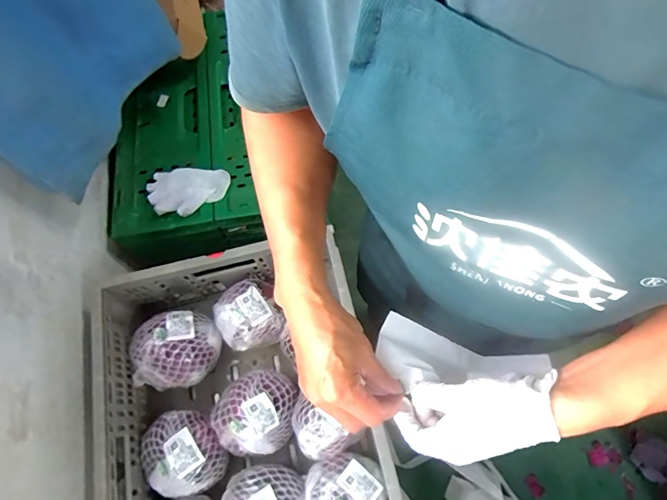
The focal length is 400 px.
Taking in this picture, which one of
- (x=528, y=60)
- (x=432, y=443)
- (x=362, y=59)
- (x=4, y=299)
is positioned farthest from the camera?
(x=4, y=299)

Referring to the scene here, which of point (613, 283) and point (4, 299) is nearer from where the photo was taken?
point (613, 283)

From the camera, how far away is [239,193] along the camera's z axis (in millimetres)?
856

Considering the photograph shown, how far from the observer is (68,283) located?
0.72 m

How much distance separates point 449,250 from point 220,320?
494 millimetres

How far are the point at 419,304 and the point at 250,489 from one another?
0.36 m

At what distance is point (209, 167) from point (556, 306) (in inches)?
29.97

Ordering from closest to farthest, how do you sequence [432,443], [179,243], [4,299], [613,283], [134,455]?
[613,283], [432,443], [4,299], [134,455], [179,243]

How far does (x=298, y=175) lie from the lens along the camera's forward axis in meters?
0.39

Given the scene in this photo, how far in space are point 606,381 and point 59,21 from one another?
82.4 centimetres

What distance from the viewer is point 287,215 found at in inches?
15.07

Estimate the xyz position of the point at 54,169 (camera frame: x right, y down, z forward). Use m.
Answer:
(-0.435, -0.127, 0.671)

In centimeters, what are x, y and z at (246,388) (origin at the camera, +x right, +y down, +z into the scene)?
(-13.4, 21.9, 64.5)

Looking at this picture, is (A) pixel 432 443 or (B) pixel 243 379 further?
(B) pixel 243 379

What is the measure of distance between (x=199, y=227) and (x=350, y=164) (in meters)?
0.62

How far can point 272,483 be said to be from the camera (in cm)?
59.8

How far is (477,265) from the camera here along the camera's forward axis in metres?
0.29

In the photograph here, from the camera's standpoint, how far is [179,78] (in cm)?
100.3

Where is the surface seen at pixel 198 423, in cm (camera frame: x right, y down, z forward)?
(-20.8, 27.3, 64.7)

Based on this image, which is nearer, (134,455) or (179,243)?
(134,455)

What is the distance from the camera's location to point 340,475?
59.2cm

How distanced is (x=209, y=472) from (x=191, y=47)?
0.83 meters

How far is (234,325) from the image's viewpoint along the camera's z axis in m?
0.68
